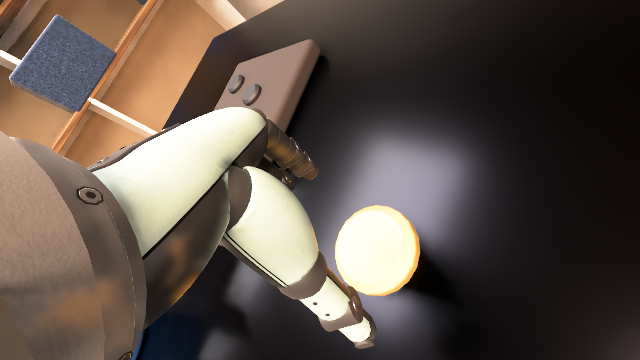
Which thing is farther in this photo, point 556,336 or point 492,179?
point 492,179

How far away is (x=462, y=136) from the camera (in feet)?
0.714

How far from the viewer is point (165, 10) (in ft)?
6.910

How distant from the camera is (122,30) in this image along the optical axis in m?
1.932

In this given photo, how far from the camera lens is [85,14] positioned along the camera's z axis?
1787 mm

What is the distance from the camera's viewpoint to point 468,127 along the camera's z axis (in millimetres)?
218

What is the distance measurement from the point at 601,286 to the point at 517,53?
0.173 m

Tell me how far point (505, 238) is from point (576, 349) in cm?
6.0

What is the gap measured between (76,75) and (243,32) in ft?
4.802

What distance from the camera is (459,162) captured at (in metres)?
0.210

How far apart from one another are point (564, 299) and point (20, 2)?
237.2 cm

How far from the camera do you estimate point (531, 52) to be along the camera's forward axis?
212 millimetres

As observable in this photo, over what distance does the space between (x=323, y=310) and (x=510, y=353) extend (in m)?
0.112

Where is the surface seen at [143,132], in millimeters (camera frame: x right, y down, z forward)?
(-1197, -322, 1879)

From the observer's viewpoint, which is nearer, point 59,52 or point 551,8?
point 551,8

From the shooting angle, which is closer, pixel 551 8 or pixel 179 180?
pixel 179 180

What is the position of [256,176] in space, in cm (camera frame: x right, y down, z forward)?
(-2.1, -0.1, 9.2)

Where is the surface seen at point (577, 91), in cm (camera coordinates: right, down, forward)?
(16.9, -5.8, 18.2)

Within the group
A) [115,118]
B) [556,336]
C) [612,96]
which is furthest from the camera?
[115,118]

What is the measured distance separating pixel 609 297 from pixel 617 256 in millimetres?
21

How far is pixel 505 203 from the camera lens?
0.592ft

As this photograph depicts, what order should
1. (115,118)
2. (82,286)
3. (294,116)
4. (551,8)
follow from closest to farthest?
1. (82,286)
2. (551,8)
3. (294,116)
4. (115,118)

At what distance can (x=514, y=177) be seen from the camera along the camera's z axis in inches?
7.23
